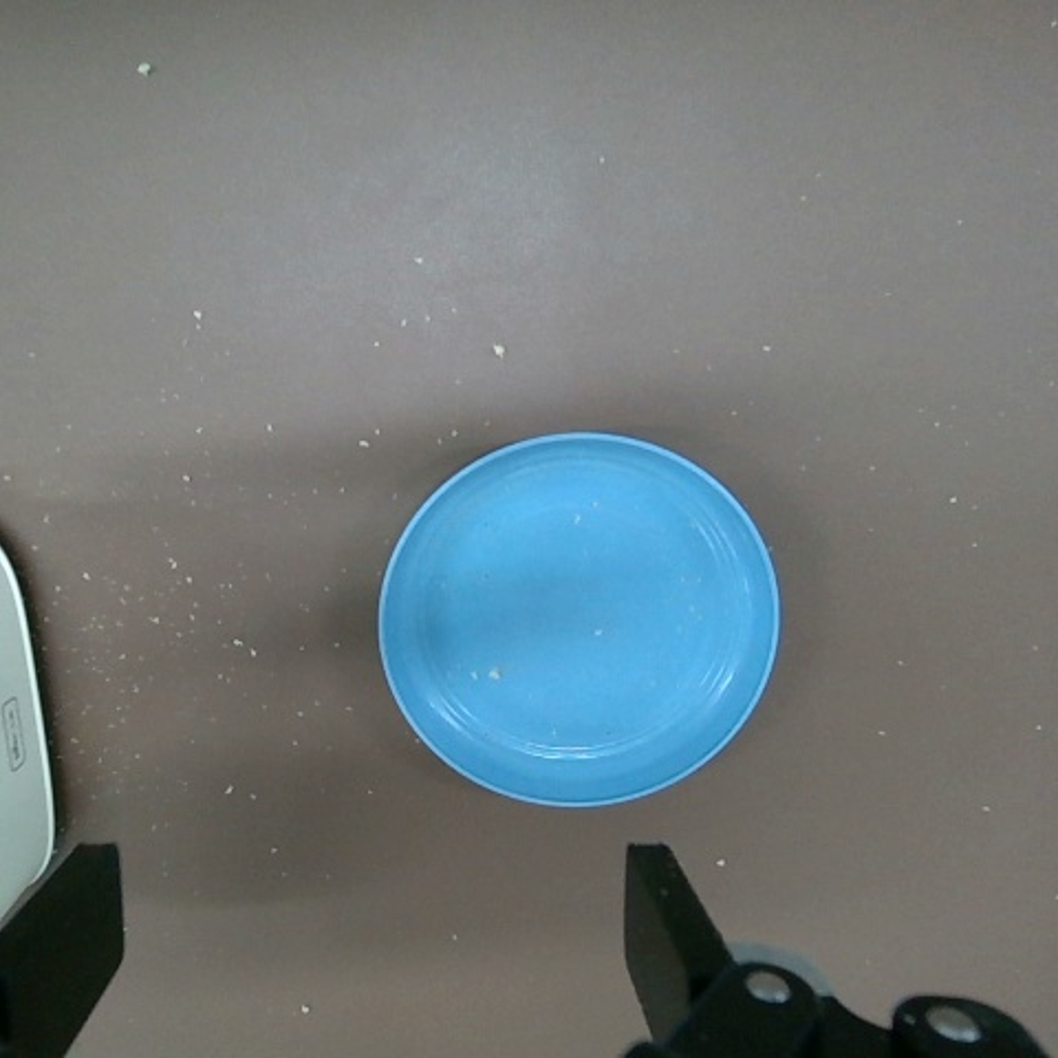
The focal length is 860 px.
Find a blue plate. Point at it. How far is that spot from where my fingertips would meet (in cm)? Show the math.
Where the fingertips would meet: at (377, 861), depth ≈ 16.4 cm
Blue plate: at (583, 611), depth ≈ 44.2 cm
Ahead = object depth - fingertip depth = 44.2 - 16.4 = 27.8 cm
Right of the fingertips ≈ 8.9 cm
Down from the fingertips ≈ -2.4 cm
Distance = sqrt(ahead^2 + right^2 + down^2) = sqrt(27.8^2 + 8.9^2 + (-2.4)^2) = 29.3 cm
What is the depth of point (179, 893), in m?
0.50
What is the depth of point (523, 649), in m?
0.45
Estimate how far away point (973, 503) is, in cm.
42.9
